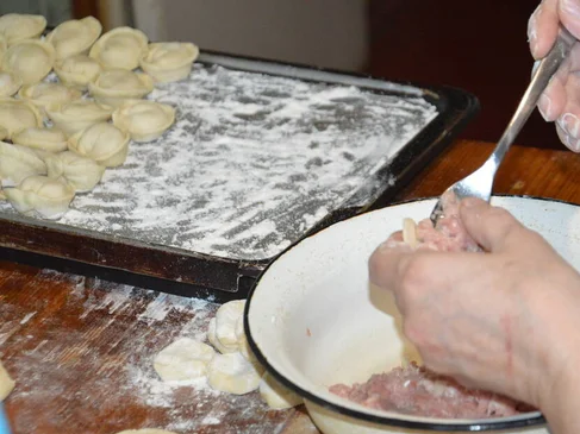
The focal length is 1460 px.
* **the uncooked dumpling @ (x=78, y=115) depth:** 109.9 cm
* **the uncooked dumpling @ (x=78, y=115) major axis length:** 4.6 cm
* **est. distance the uncooked dumpling @ (x=78, y=115) to the chipped enamel bowl rim @ (x=534, y=213):** 42.6 cm
